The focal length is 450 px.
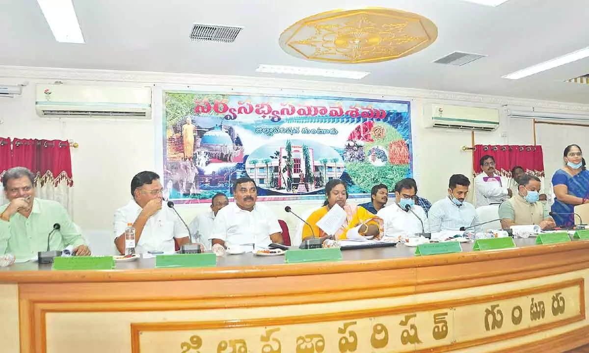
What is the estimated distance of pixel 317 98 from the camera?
593 centimetres

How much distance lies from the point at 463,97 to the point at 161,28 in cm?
466

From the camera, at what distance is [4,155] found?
4664mm

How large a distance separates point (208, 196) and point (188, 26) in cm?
218

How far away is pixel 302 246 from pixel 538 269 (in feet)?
4.58

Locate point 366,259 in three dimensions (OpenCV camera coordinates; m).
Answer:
(0.35, 0.41, 2.20)

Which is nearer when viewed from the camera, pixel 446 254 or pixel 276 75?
pixel 446 254

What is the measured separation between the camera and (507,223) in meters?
4.32

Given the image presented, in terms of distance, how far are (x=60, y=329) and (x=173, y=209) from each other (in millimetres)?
1470

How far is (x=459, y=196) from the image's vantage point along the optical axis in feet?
13.9

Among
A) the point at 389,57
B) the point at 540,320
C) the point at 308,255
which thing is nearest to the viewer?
the point at 308,255

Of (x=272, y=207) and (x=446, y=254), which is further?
(x=272, y=207)

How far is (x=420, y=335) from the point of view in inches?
86.4

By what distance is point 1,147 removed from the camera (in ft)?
15.3

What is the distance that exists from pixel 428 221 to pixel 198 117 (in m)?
2.89

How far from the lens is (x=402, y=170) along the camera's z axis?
20.8ft

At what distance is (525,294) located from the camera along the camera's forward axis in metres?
2.53

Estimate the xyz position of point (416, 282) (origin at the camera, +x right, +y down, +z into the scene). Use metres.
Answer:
(0.60, 0.53, 2.21)

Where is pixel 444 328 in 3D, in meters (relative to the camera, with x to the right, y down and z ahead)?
(0.76, 0.77, 2.25)

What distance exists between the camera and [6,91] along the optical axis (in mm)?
4770

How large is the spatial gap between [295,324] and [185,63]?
362 centimetres

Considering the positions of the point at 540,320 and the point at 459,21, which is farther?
the point at 459,21

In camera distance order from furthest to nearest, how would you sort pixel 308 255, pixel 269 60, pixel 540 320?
pixel 269 60 → pixel 540 320 → pixel 308 255
